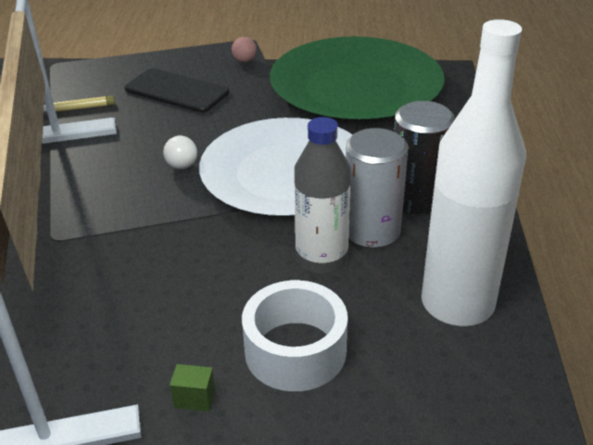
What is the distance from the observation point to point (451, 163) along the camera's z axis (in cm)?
66.0

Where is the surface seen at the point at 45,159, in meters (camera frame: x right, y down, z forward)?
(-0.333, -0.083, 1.010)

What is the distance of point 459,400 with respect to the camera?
27.19 inches

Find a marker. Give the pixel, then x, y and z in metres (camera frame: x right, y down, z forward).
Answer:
[82,104], at (-0.310, -0.171, 1.103)

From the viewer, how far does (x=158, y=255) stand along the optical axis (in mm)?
855

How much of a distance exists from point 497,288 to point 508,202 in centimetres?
11.4

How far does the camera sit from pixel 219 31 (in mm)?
2756

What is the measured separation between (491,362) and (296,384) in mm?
189

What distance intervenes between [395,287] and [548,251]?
3.578ft

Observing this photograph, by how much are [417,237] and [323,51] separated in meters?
0.458

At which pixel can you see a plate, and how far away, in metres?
(356, 77), 1.167 metres

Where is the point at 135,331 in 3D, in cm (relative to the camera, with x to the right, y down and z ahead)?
(-16.2, 11.0, 76.5)

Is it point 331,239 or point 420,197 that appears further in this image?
point 420,197

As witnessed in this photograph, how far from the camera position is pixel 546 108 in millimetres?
2297

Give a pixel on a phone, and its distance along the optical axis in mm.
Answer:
(177, 90), 1133 mm

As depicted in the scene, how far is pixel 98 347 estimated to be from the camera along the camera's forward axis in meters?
0.749

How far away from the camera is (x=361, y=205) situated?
2.694 feet

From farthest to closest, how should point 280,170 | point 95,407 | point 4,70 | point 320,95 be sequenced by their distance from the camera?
point 320,95, point 280,170, point 4,70, point 95,407

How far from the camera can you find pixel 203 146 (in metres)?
1.028
